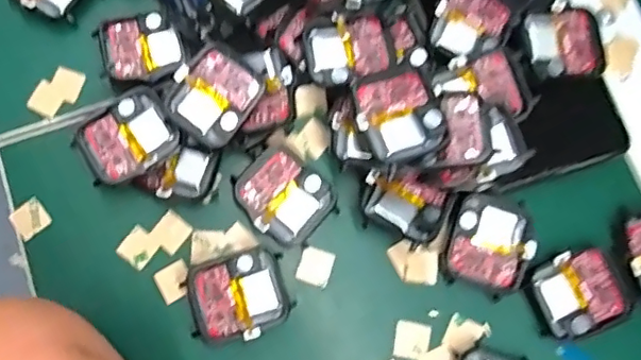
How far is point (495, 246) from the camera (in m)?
0.278
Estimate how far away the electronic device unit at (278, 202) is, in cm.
28.7
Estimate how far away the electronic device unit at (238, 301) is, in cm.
27.6
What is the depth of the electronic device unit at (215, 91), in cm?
28.1
